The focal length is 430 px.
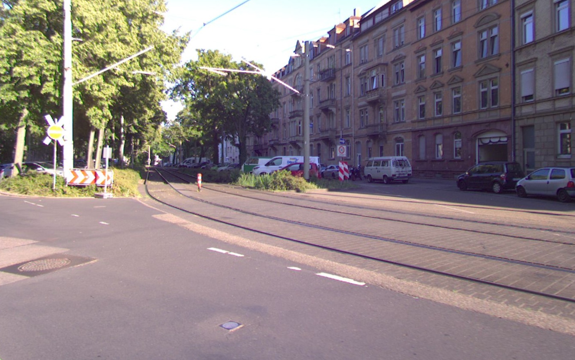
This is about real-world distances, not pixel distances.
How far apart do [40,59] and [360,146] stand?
35.2 metres

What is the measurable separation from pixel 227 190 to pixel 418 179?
20243 mm

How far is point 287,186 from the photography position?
21.0 m

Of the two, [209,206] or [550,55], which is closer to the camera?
[209,206]

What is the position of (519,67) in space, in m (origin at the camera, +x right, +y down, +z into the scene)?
(15.07, -7.09, 27.69)

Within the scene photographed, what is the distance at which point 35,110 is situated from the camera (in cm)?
2243

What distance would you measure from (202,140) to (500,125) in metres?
48.4

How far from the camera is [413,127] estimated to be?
129ft

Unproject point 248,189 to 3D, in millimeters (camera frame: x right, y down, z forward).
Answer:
(-2133, 492, 23624)

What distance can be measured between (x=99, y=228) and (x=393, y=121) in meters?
36.4

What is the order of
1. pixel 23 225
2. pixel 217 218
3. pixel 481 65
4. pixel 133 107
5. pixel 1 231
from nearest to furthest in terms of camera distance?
pixel 1 231, pixel 23 225, pixel 217 218, pixel 481 65, pixel 133 107

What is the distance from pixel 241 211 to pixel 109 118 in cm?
1316

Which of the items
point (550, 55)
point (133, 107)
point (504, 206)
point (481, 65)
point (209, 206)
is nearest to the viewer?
point (209, 206)

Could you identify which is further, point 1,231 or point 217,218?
point 217,218

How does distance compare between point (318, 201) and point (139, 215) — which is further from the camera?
point (318, 201)

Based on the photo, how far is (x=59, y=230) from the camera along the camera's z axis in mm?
9734

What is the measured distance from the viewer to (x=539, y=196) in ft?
61.0

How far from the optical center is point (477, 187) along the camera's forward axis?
2305cm

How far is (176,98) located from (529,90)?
4120 centimetres

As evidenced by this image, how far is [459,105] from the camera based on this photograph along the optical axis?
35711 millimetres

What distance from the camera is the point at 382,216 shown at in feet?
41.8

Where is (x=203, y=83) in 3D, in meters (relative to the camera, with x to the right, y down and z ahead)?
(-8.57, -9.54, 43.31)

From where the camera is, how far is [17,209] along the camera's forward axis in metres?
14.3
